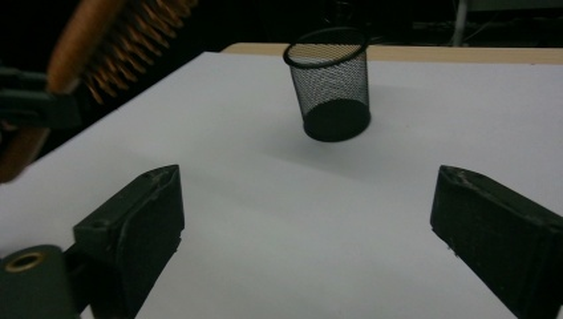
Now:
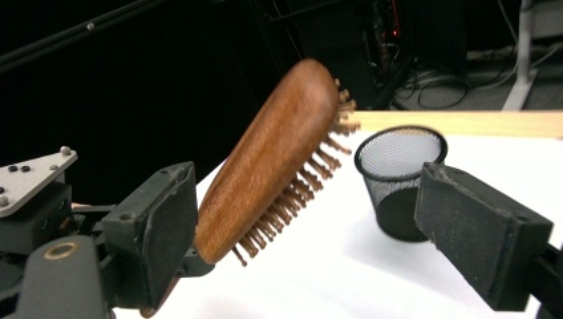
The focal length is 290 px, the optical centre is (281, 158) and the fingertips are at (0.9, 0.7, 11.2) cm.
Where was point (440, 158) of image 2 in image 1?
[362, 49]
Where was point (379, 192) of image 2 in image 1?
[303, 84]
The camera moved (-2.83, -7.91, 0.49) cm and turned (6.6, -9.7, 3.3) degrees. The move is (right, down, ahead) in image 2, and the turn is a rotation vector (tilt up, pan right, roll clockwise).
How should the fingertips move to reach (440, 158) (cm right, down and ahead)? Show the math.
Same point in image 1: (362, 49)
Lens distortion: small
Without the rotation = (362, 49) rotated by (-6.6, 9.7, -3.3) degrees = (408, 74)
Shift in y = 74 - 158 = -84 px
Pixels from centre = 74 - 158 = -84 px
Depth = (focal length * move down - pixels from centre * move ahead) / shift = (290 * (-7.91) - (-84) * 0.49) / (-84) = (-2293.9 - (-41.16)) / (-84) = -2252.74 / (-84) = 26.8 cm
Right of the camera = (x - centre x) * depth / focal length = (440 - 281) * 26.8 / 290 = 14.7 cm
Down from the camera = (y - centre y) * depth / focal length = (158 - 158) * 26.8 / 290 = 0.0 cm
Offset = (right, down, depth) - fingertips = (14.7, 0.0, 26.8) - (0.9, 0.7, 11.2) = (13.8, -0.7, 15.6) cm
If I closed now, would that point be between the fingertips? no
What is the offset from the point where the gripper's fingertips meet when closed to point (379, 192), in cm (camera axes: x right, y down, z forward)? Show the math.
Same point in image 1: (303, 84)
Lens distortion: small
Without the rotation = (303, 84) rotated by (-6.6, 9.7, -3.3) degrees = (349, 115)
Shift in y = 115 - 192 = -77 px
Pixels from centre = 115 - 158 = -43 px
Depth = (focal length * move down - pixels from centre * move ahead) / shift = (290 * (-7.91) - (-43) * 0.49) / (-77) = (-2293.9 - (-21.07)) / (-77) = -2272.83 / (-77) = 29.5 cm
Right of the camera = (x - centre x) * depth / focal length = (379 - 281) * 29.5 / 290 = 10.0 cm
Down from the camera = (y - centre y) * depth / focal length = (192 - 158) * 29.5 / 290 = 3.5 cm
Offset = (right, down, depth) - fingertips = (10.0, 3.5, 29.5) - (0.9, 0.7, 11.2) = (9.1, 2.8, 18.3) cm
If I closed now, would that point be between the fingertips? no
